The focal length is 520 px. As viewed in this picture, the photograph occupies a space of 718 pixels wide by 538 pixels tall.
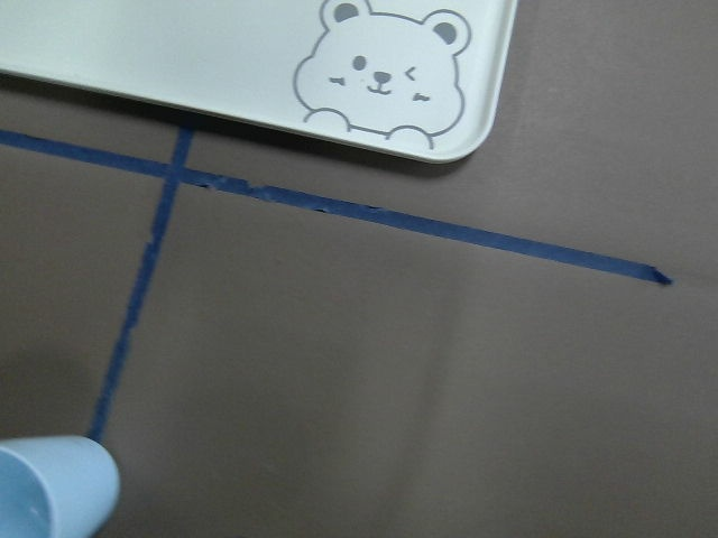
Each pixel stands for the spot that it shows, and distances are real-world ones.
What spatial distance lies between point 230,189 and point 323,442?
0.550 ft

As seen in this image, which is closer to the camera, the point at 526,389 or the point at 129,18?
the point at 526,389

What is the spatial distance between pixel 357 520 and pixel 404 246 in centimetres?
16.6

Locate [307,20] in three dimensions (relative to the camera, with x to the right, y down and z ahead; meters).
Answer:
(-0.035, -0.166, 0.348)

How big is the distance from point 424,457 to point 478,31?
0.276 meters

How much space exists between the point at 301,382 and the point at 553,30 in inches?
11.21

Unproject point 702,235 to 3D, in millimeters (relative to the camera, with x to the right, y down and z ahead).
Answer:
(217, -20, 327)

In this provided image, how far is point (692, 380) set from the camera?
315mm

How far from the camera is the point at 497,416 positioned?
0.313m

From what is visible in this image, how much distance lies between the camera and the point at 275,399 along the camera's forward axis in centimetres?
31.4

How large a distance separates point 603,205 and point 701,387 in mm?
125

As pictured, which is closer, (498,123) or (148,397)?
(148,397)

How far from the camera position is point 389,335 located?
0.319 meters

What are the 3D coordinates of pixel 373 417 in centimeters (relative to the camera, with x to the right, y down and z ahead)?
(0.8, 9.1, 31.3)

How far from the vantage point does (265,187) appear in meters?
0.333

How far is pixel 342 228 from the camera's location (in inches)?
12.94

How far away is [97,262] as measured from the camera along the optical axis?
1.069 feet

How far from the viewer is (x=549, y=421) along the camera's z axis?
312 mm

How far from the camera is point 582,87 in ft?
1.121

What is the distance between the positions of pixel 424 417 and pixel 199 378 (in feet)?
0.455

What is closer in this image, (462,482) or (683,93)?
(462,482)
